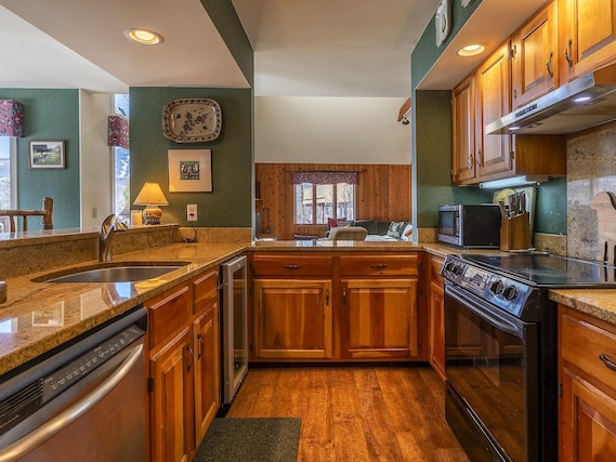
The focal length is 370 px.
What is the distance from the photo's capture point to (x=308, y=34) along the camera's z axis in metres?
2.68

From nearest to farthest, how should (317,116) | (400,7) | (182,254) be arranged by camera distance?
1. (182,254)
2. (400,7)
3. (317,116)

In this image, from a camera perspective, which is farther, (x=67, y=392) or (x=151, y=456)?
(x=151, y=456)

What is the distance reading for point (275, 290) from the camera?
2.50 meters

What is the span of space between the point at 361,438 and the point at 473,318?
0.80m

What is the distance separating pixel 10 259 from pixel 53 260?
0.22m

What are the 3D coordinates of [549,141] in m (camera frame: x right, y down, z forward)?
(1.32, -0.49, 2.03)

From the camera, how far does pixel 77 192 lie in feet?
12.4

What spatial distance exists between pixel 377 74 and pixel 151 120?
6.77ft

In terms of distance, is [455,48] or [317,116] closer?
[455,48]

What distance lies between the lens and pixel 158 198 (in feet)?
9.06

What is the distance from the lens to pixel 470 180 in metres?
2.58

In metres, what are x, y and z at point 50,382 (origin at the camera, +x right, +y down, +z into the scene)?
(-0.47, 0.28, 0.67)

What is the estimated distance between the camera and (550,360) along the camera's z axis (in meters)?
1.14

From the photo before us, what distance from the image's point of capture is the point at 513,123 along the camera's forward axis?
1729mm

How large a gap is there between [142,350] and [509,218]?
7.11 feet

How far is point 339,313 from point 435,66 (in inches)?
69.3

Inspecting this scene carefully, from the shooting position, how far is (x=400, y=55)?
3.06m

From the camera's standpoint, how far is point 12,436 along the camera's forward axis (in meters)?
0.58

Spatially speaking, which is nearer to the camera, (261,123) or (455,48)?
(455,48)

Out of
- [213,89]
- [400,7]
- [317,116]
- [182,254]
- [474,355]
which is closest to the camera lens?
[474,355]

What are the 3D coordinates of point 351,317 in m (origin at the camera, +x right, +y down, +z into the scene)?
(0.29, 0.59, 2.52)

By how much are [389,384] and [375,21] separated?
2.40 metres
